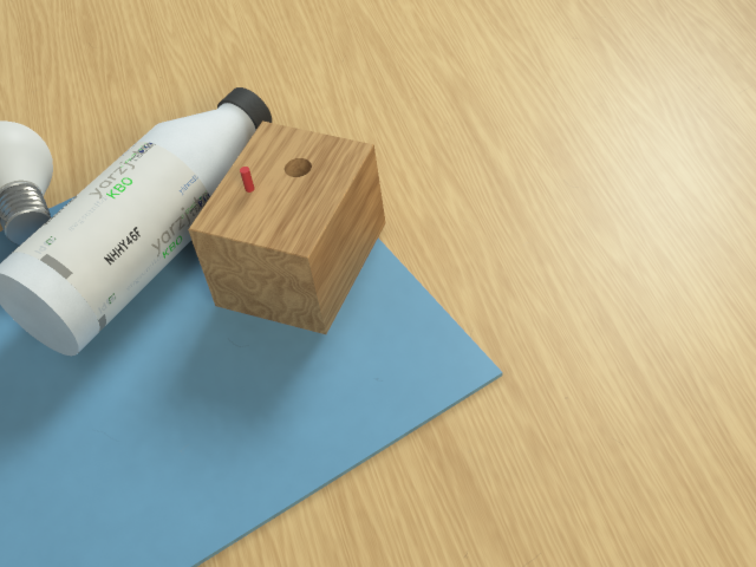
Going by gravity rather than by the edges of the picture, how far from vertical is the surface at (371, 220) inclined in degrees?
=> 0
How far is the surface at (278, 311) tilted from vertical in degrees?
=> 0
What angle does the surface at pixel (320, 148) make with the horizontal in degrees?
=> 0
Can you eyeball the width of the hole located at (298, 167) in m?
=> 0.014
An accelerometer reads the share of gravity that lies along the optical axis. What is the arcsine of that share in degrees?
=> 49
